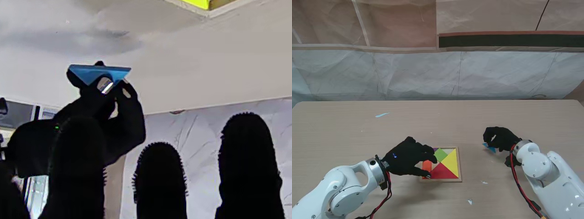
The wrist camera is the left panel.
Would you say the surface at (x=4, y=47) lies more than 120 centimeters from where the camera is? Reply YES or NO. NO.
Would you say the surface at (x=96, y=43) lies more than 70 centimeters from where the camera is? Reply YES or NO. NO.
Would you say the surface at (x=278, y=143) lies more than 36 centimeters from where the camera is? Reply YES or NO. YES.
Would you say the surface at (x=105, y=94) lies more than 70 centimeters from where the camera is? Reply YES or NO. NO.
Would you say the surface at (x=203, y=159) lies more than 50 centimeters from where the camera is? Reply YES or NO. YES.
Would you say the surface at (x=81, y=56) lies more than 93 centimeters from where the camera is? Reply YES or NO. NO.
